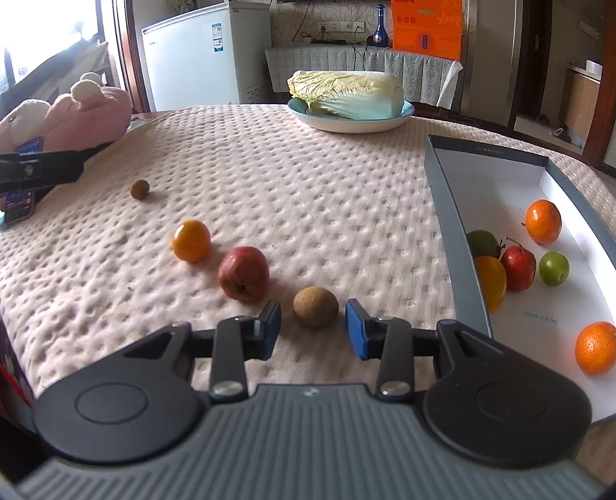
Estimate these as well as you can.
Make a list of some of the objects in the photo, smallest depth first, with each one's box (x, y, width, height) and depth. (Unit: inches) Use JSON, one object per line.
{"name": "yellow fruit", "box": [474, 256, 33, 56], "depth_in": 5.8}
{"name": "red apple", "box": [500, 238, 37, 54], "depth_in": 6.2}
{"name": "green fruit", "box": [539, 251, 30, 36], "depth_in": 6.2}
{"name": "brown round fruit", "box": [293, 287, 46, 41], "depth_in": 6.2}
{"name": "red apple", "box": [218, 247, 51, 55], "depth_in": 6.6}
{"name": "green fruit", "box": [467, 230, 37, 29], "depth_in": 7.0}
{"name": "orange fruit", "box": [524, 200, 38, 45], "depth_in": 7.4}
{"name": "orange fruit", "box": [171, 220, 40, 43], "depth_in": 7.9}
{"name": "brown round fruit", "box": [130, 179, 20, 21], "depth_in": 11.2}
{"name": "white plate", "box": [288, 98, 127, 36], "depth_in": 17.3}
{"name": "white chest freezer", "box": [142, 2, 129, 109], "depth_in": 58.7}
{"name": "blue glass bottle", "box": [373, 4, 16, 44], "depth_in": 59.9}

